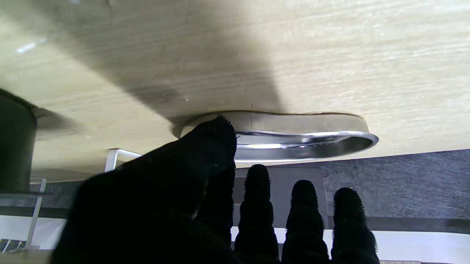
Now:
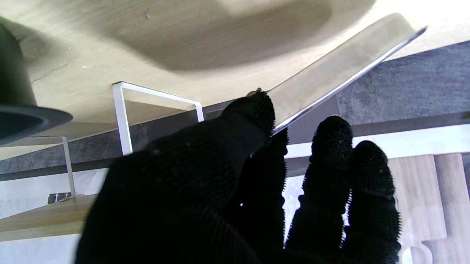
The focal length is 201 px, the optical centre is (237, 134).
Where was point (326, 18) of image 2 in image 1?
hidden
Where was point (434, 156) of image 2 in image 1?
[421, 263]
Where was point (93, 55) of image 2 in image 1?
[101, 131]
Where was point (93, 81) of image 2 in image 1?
[93, 146]
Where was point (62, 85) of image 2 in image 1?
[62, 145]
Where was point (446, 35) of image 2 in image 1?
[423, 147]
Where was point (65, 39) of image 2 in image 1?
[80, 119]
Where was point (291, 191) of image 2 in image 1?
out of view
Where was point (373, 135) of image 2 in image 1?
hidden
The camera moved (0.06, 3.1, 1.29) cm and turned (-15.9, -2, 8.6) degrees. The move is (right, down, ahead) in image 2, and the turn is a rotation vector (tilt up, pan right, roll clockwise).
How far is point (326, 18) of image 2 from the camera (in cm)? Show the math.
In image 1: hidden, so can't triangulate
Depth by eye ≈ 17.6 cm
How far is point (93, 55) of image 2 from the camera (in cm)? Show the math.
In image 1: (101, 131)
Lens distortion: small
Without the rotation = (101, 131) rotated by (15.9, 2, -8.6) degrees = (104, 95)
Parallax in y = 95 − 55 = 40 px
Pixels from centre = 95 − 134 = -39 px
Depth = (focal length × move down − pixels from centre × move ahead) / parallax = (201 × 3.1 − (-39) × 1.29) / 40 = (623.1 − (-50.31)) / 40 = 673.41 / 40 = 16.8 cm
